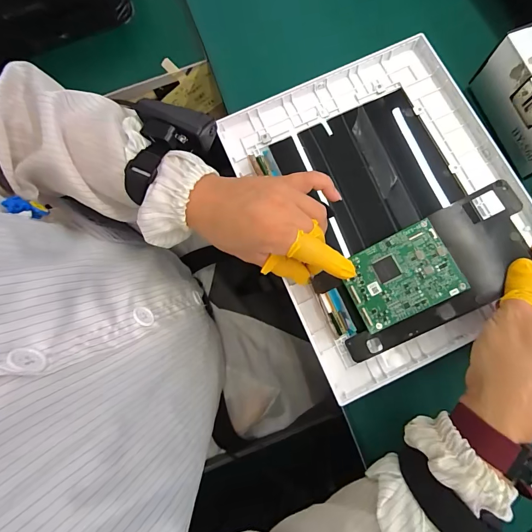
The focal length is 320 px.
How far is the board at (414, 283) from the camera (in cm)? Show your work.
Opposite edges: (351, 299), (449, 251)
Physical span ≈ 9.8 cm
Span in pixels = √((449 − 351)² + (299 − 251)²) = 109 px
Distance = focal length × physical span ÷ span in pixels = 320 × 9.8 ÷ 109 = 28.8 cm
